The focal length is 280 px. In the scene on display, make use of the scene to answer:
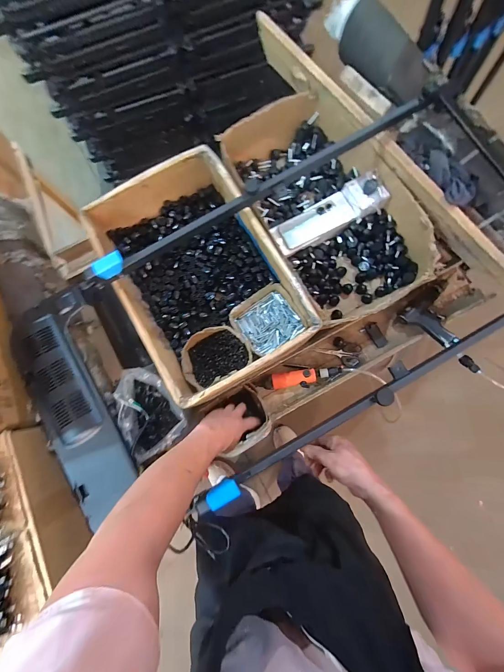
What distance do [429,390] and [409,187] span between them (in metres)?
1.085

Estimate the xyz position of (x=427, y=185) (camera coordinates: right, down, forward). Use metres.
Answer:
(0.398, -0.343, 0.635)

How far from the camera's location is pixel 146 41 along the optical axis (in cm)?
97.2

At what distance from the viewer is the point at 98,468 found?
1.667ft

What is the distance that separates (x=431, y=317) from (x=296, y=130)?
0.647m

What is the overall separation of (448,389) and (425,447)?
393 millimetres

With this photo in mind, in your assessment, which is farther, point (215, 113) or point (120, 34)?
point (215, 113)

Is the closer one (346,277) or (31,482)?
(31,482)

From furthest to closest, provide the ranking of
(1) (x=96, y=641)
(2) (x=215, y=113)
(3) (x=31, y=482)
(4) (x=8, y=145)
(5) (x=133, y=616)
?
(2) (x=215, y=113)
(4) (x=8, y=145)
(3) (x=31, y=482)
(5) (x=133, y=616)
(1) (x=96, y=641)

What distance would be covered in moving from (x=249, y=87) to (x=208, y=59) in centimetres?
42.2

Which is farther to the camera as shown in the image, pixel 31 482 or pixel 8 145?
pixel 8 145

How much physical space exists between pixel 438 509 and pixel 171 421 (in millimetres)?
1734

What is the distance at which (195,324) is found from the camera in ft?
2.432

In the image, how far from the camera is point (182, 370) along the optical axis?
67.0 cm

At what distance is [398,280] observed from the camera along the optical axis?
2.420 feet

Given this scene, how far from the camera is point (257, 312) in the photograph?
737mm

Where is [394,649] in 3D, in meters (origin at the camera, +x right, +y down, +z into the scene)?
(0.132, 0.292, 0.260)

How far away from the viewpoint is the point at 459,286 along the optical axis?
32.85 inches

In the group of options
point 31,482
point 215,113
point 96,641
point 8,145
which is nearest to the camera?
point 96,641

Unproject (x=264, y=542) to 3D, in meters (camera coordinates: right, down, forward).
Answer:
(0.027, 0.444, 0.600)

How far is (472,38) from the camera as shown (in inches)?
28.66

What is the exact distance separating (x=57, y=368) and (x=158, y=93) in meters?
1.165

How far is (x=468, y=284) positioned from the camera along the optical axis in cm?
82.6
